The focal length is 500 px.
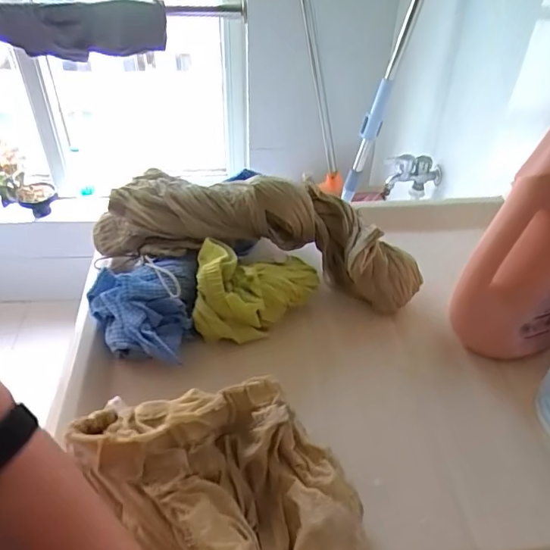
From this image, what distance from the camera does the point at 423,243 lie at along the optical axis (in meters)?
0.650

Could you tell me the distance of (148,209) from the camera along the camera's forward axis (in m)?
0.527

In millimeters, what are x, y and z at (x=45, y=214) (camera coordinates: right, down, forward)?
(-738, -194, 1606)

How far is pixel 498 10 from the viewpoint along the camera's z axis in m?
1.015

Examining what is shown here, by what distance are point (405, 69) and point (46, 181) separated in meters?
1.172

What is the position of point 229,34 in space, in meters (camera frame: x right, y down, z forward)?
(-0.134, -0.715, 1.482)

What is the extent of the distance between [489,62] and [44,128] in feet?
4.072

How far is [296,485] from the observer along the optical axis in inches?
14.55

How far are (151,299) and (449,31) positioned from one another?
0.862m

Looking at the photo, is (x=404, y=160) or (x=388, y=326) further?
(x=404, y=160)

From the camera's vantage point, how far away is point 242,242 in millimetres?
586

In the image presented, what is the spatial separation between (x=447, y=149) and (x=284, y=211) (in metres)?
0.802

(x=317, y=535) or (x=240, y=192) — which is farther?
(x=240, y=192)

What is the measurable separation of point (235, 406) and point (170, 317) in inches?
5.39

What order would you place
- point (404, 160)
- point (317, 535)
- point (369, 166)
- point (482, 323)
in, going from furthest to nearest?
point (369, 166), point (404, 160), point (482, 323), point (317, 535)

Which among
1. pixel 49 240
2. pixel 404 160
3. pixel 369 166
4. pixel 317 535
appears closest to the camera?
pixel 317 535

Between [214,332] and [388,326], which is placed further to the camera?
[388,326]

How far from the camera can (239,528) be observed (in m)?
0.347

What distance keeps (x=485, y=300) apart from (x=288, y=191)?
0.227 meters

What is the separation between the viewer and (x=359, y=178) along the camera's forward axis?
1.168 m

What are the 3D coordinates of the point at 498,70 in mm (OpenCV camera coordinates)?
(504, -459, 1122)

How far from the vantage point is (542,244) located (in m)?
0.427

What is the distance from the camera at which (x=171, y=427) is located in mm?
358
